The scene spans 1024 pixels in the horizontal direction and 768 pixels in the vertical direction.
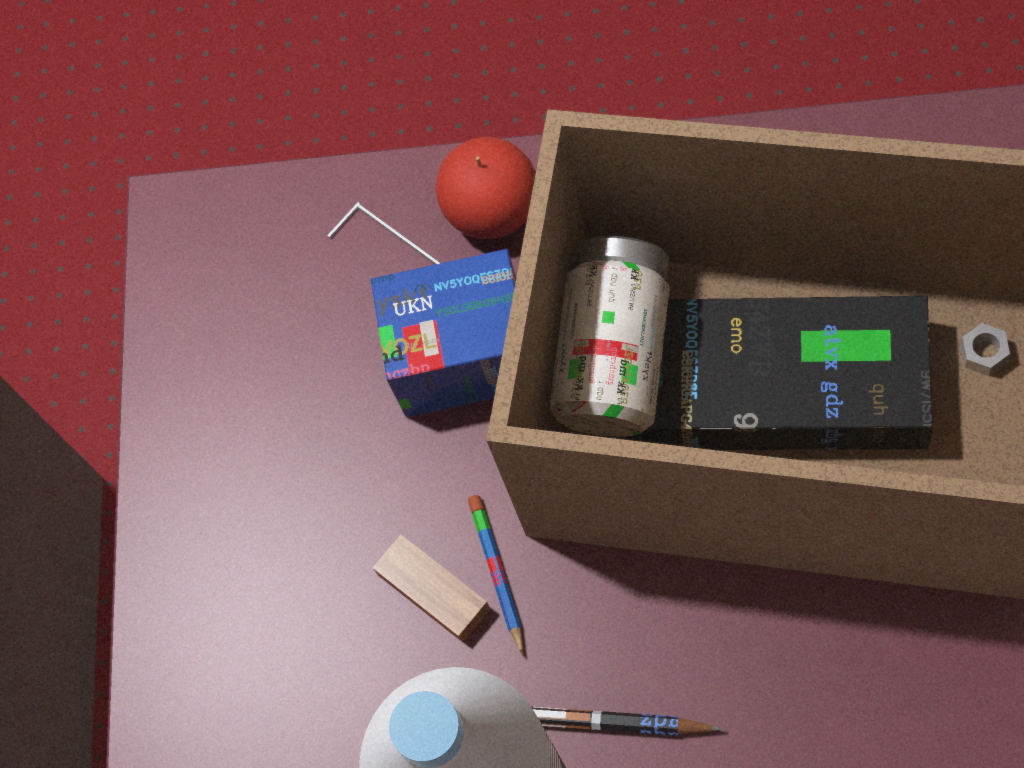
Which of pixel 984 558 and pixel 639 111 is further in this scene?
pixel 639 111

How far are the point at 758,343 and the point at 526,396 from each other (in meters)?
0.17

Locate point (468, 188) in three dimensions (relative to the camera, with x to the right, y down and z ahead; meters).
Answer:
(-0.027, -0.122, 1.198)

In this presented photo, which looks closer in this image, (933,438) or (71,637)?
(933,438)

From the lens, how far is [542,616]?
1.15 meters

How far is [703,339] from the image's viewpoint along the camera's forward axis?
45.53 inches

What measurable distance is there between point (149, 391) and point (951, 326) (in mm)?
509

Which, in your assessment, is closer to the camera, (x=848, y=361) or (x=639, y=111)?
(x=848, y=361)

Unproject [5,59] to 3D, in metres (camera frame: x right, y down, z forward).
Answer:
(-0.550, -0.352, 2.084)

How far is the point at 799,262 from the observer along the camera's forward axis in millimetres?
1190

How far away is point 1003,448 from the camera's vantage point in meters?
1.15

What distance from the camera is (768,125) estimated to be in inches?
49.26

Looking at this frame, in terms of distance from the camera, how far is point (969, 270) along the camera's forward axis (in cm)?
116.0

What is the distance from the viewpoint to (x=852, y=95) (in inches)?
76.12

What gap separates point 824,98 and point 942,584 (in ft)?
3.01

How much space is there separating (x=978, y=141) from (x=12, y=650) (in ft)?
2.94

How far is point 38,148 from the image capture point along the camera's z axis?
80.17 inches
